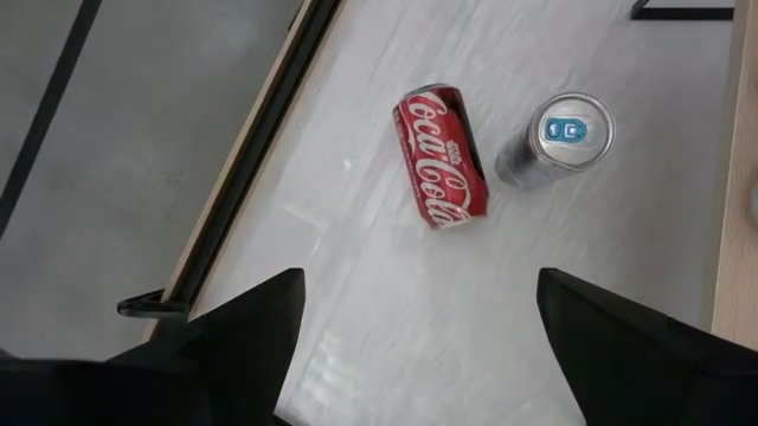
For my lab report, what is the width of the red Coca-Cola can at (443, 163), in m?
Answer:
0.062 m wide.
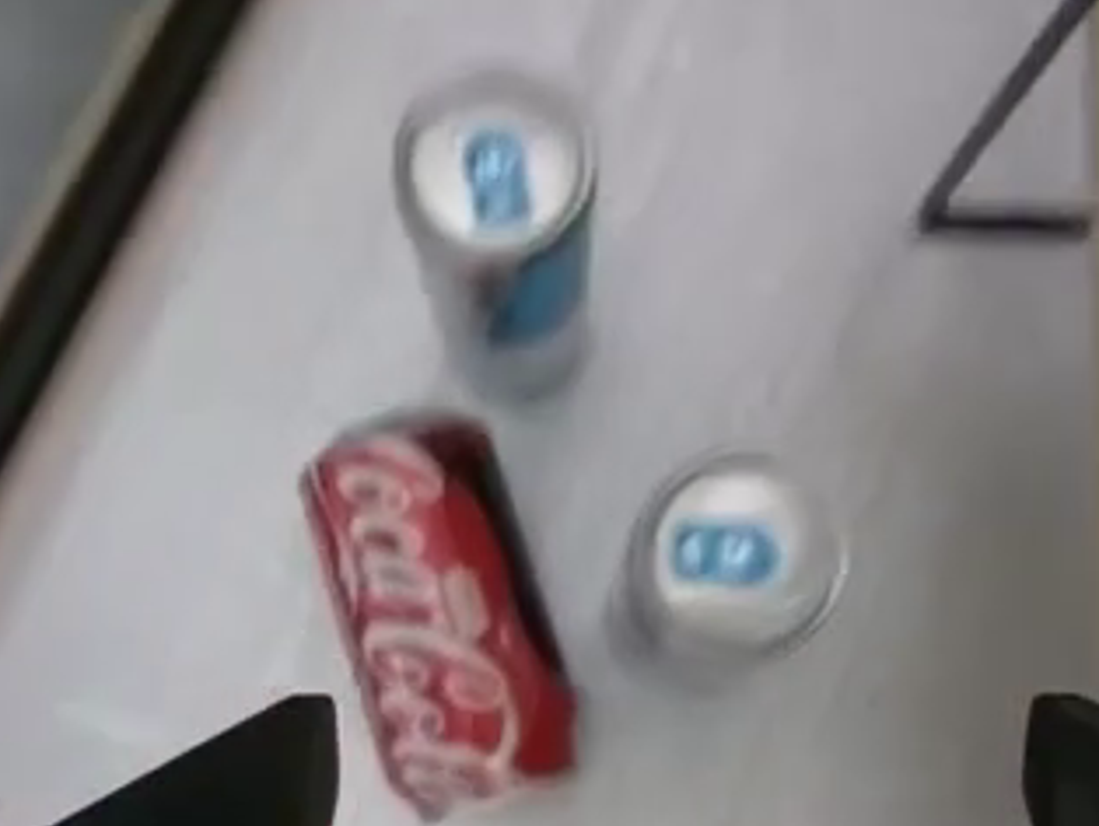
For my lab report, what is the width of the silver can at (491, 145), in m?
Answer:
0.046 m wide.
